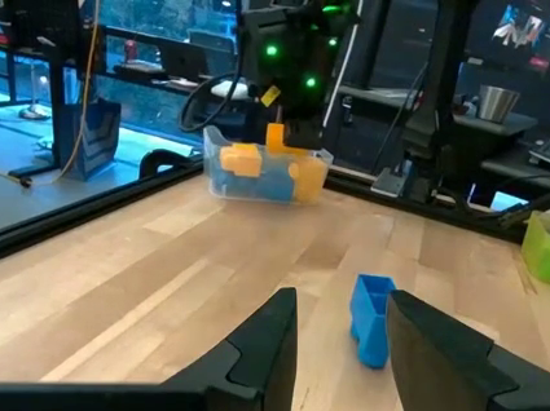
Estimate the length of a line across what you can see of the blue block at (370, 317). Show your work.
Real span ~ 8.2 cm
Opposite edges: (365, 366), (375, 274)
Span in the image = sqrt((375 - 365)**2 + (366 - 274)**2) = 93 px
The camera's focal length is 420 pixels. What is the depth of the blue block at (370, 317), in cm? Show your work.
Distance = focal length * real span / span in the image = 420 * 8.2 / 93 = 37.0 cm
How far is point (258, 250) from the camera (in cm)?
51.7
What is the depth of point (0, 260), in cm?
39.6
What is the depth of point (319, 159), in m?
0.654
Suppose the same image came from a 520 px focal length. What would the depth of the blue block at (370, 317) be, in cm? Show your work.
Distance = focal length * real span / span in the image = 520 * 8.2 / 93 = 45.8 cm
